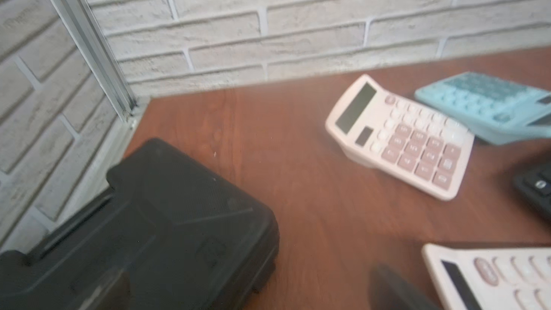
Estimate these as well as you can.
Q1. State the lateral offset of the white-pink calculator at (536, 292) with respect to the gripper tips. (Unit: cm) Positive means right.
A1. 21.1

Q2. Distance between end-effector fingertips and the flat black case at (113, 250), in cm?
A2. 16.8

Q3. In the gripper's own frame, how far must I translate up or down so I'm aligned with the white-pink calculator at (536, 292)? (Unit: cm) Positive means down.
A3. 9.5

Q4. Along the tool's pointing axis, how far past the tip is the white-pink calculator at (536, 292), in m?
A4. 0.053

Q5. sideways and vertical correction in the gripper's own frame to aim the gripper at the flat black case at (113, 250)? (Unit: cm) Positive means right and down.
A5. [-11.4, 9.0]

